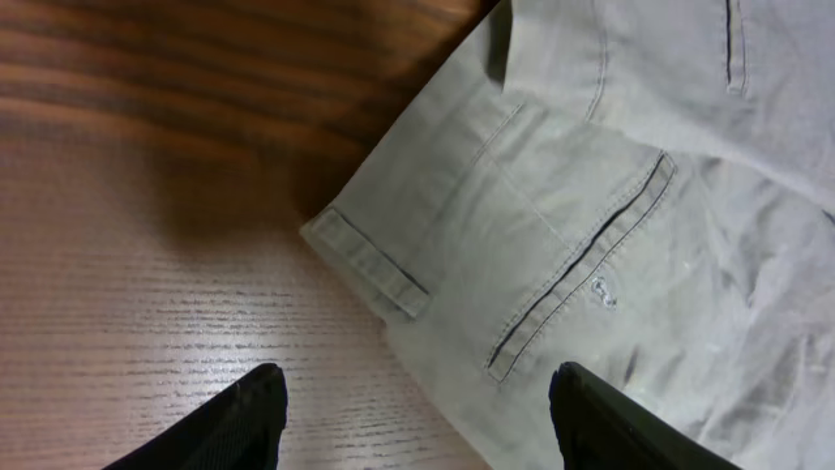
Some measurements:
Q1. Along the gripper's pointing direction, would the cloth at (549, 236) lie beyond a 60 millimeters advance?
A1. Yes.

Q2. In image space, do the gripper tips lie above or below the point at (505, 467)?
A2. Above.

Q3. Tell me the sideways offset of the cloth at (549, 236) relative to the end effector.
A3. Right: 63 millimeters.

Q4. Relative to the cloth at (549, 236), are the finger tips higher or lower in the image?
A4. Lower.

